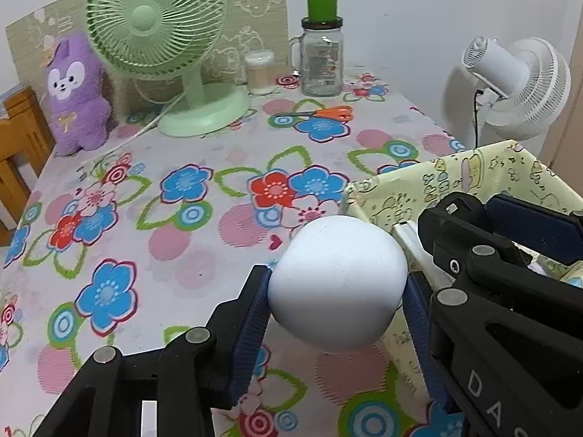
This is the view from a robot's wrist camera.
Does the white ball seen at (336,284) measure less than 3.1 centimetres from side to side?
No
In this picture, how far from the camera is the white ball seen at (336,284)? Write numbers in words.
Eleven centimetres
